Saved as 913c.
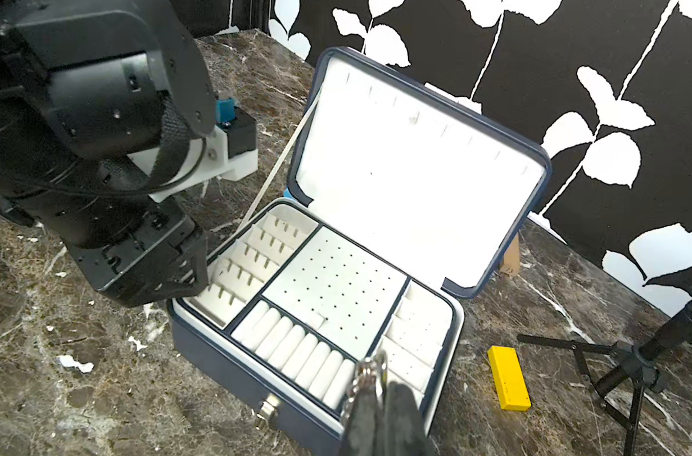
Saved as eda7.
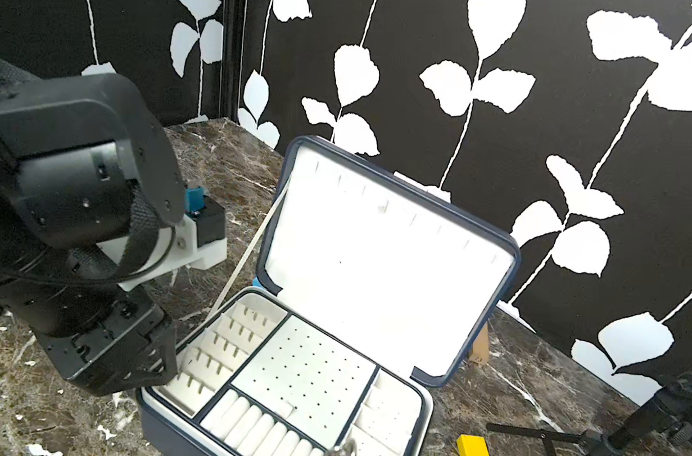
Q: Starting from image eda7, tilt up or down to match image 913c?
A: down
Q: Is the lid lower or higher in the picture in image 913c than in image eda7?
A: higher
